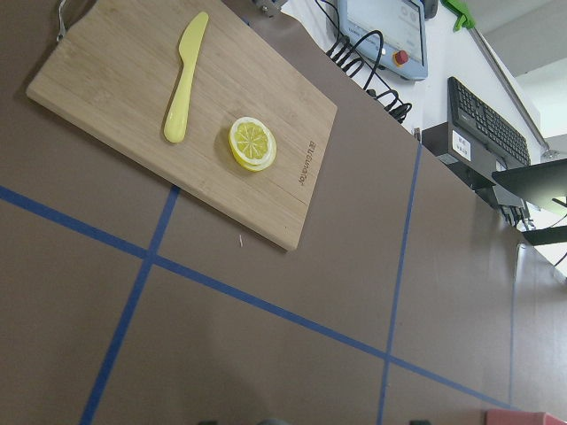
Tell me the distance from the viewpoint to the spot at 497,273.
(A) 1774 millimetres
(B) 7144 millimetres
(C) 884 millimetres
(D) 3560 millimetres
(C) 884 millimetres
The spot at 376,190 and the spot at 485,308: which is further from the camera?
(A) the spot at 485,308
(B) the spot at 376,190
(A) the spot at 485,308
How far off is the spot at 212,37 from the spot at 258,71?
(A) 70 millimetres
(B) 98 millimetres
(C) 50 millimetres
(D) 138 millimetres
(A) 70 millimetres
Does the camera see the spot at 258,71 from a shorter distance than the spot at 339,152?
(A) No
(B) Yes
(B) Yes
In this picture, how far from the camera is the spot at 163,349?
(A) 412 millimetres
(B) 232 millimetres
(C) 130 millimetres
(A) 412 millimetres
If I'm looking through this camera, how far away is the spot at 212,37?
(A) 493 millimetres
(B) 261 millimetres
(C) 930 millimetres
(A) 493 millimetres
